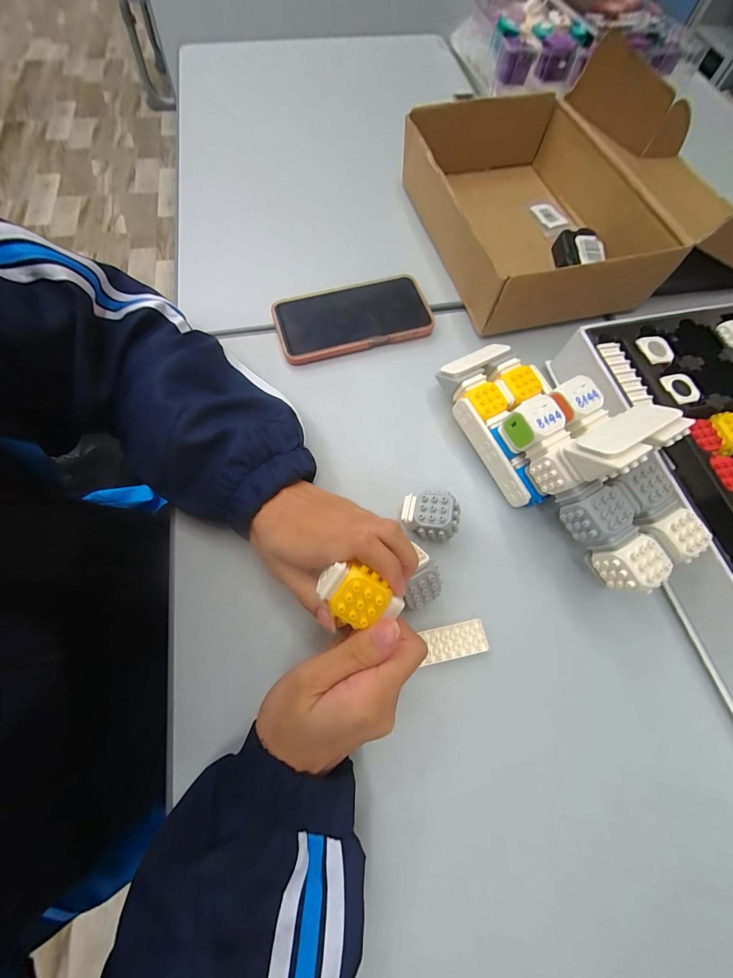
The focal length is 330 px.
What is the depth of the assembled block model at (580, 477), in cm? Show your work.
Edges: (469, 354), (705, 551)
Physical size across the line of sight ≈ 23.7 cm
Size in the image = √((705 − 469)² + (551 − 354)²) = 307 px
Distance from the camera = focal length × physical size / size in the image = 330 × 23.7 / 307 = 25.5 cm
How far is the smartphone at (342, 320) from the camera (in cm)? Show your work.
Edges: (277, 336), (426, 302)
Physical size across the line of sight ≈ 17.0 cm
Size in the image = √((426 − 277)² + (336 − 302)²) = 153 px
Distance from the camera = focal length × physical size / size in the image = 330 × 17.0 / 153 = 36.7 cm
